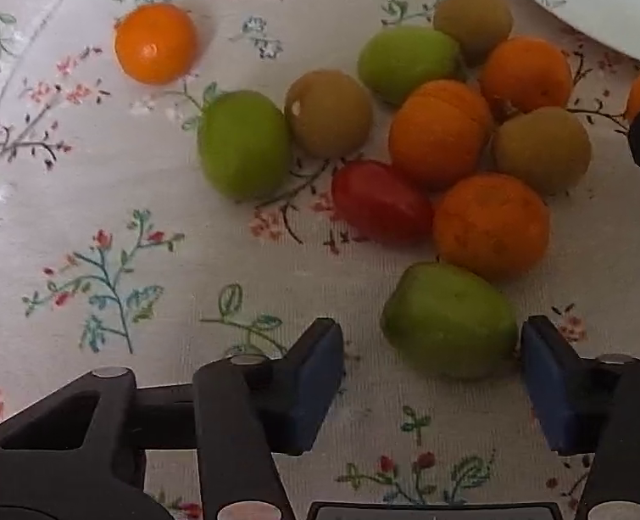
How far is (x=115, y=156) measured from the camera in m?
0.216

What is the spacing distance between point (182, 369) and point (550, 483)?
106 millimetres

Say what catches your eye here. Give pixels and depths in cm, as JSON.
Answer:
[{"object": "flowered cloth", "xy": [13, 273], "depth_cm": 20.1}, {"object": "single orange", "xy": [157, 44], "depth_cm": 21.4}]

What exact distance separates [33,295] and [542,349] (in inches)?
6.25

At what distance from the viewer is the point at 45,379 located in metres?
0.183

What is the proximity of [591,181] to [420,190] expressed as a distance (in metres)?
0.058

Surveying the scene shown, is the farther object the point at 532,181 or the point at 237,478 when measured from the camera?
the point at 532,181

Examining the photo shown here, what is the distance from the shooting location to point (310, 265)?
0.622 ft

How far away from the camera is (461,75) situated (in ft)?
0.649

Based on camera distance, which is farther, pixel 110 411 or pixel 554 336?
pixel 554 336

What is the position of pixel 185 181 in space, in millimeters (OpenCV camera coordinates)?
(-45, -25, 207)

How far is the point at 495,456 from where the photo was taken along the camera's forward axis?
15.9 centimetres

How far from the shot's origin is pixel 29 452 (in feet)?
0.250

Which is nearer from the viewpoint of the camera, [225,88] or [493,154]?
[493,154]

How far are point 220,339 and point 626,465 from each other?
0.131 m

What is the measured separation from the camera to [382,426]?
16.6 cm

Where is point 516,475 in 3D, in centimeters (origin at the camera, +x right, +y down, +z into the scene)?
(5.0, 5.8, 15.6)

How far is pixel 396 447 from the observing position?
163 mm
